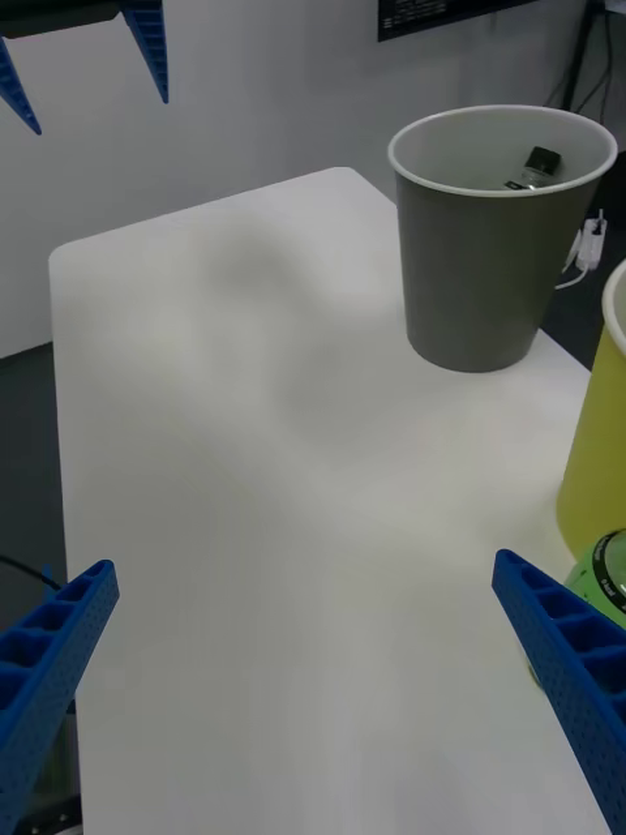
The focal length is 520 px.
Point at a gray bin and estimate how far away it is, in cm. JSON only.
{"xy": [476, 270], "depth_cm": 49.4}
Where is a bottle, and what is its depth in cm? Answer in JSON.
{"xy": [541, 166], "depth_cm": 53.2}
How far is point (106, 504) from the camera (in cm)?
52.9
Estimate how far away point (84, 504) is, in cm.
53.1
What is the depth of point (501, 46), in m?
1.830
